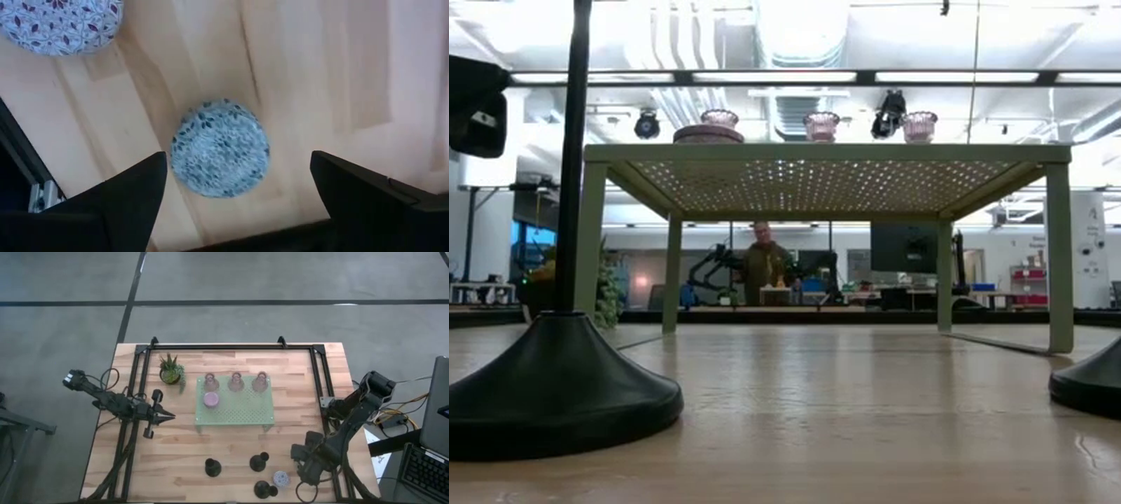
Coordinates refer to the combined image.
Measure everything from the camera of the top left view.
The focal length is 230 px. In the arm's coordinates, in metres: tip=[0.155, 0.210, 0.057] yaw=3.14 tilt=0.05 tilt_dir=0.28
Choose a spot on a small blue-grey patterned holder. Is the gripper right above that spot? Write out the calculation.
Small blue-grey patterned holder: at (221, 147)
Spot straight below the gripper: (243, 139)
Gap right in the picture ≈ -0.013 m
Gap up in the picture ≈ -0.005 m
Picture right, in the arm's axes = (cos(yaw), sin(yaw)) = (cos(3.14), sin(3.14)) = (-1.000, 0.002)
Picture up, in the arm's axes = (-sin(yaw), cos(yaw)) = (-0.002, -1.000)
Move = gap right × picture right + gap up × picture up = -0.013 × (-1.000, 0.002) + (-0.005) × (-0.002, -1.000) = (0.013, 0.005) m
Target = tip + move = (0.155, 0.210) + (0.013, 0.005) = (0.168, 0.215) m
Length of the move = √(0.013² + 0.005²) = 0.014 m
Lined up (within 0.02 m)? 0.014 < 0.02, so yes
